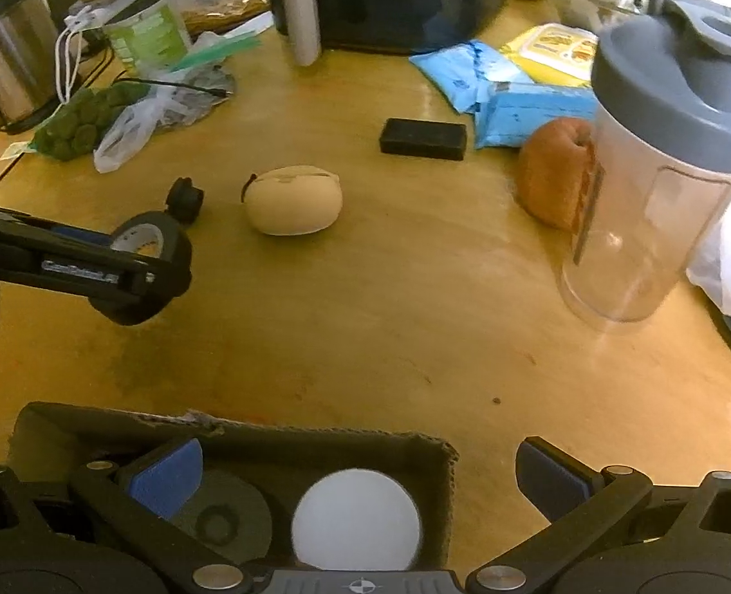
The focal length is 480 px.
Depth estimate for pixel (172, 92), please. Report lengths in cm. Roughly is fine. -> 45 centimetres.
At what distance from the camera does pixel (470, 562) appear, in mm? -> 220 millimetres.
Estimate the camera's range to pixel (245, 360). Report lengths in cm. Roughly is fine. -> 30 centimetres.
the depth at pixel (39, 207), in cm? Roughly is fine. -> 44 centimetres.
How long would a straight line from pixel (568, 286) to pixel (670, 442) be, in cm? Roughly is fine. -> 12 centimetres.
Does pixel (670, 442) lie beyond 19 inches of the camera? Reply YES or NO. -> NO.
